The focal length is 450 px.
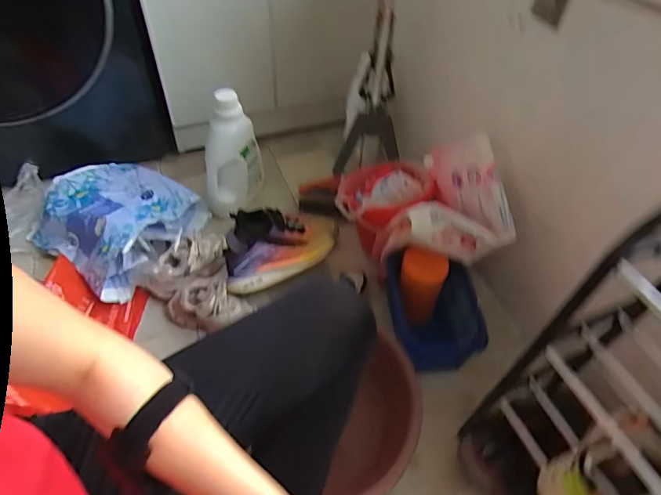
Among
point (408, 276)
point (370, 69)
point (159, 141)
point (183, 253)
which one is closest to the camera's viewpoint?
point (408, 276)

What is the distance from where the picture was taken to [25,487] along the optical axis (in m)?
0.395

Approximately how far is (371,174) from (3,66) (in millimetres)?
1203

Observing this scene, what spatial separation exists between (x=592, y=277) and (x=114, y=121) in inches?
45.36

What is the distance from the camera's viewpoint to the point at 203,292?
860 mm

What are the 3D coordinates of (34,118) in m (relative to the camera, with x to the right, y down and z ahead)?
(-0.730, -0.319, 1.119)

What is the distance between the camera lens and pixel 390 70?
3.257 ft

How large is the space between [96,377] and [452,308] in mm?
664

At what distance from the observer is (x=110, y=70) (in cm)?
105.3

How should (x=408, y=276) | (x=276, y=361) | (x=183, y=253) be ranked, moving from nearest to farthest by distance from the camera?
(x=276, y=361)
(x=408, y=276)
(x=183, y=253)

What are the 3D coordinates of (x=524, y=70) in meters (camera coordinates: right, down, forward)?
(0.318, -0.292, 0.744)

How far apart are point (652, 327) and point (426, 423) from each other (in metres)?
0.373

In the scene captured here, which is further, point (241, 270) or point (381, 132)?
point (381, 132)

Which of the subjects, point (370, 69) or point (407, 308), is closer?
point (407, 308)

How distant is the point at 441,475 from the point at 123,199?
84.9cm

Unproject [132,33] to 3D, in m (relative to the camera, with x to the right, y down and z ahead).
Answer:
(-0.416, -0.452, 0.953)

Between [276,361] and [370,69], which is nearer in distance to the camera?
[276,361]

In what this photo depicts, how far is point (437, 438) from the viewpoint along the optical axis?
2.489ft

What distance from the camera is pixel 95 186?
1.042 m

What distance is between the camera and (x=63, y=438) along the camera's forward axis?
1.485 feet

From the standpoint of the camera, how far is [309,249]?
2.978 ft

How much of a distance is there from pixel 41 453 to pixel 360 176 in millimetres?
812

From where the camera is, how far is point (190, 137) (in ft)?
3.997
